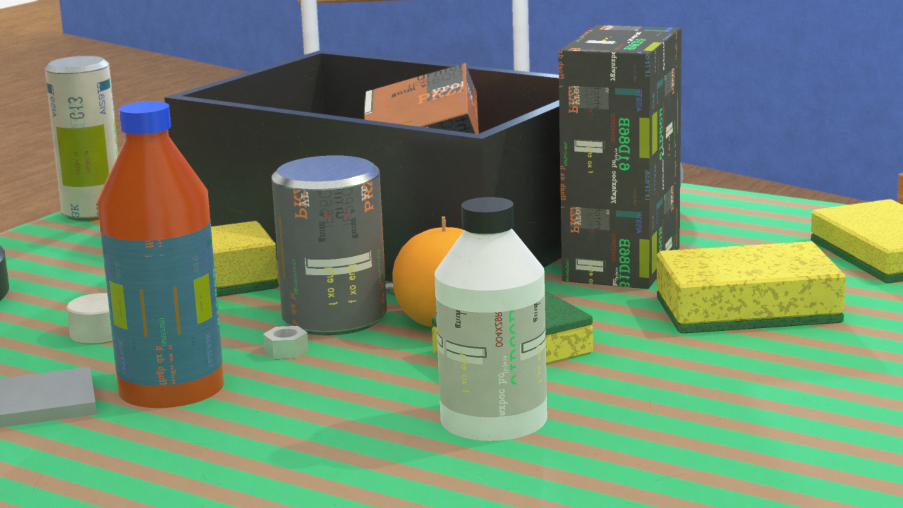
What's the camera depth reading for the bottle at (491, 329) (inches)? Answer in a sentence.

Looking through the camera, the bottle at (491, 329) is about 36.7in away.

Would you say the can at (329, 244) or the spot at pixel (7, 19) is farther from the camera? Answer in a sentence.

Of the can at (329, 244) and the spot at pixel (7, 19), the one with the larger depth is the spot at pixel (7, 19).

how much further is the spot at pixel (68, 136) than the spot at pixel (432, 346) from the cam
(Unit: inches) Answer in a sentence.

How much farther the spot at pixel (68, 136) is than the spot at pixel (432, 346) from the camera: 10.8in.

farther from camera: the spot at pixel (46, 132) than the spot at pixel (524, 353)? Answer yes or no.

yes

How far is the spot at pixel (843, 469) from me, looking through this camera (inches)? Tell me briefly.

The spot at pixel (843, 469) sits 35.6in from the camera.

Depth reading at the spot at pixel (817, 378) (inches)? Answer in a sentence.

The camera sees the spot at pixel (817, 378) at a depth of 40.3in.

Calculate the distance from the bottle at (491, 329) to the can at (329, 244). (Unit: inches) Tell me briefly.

Straight-line distance, the bottle at (491, 329) to the can at (329, 244): 8.0in.

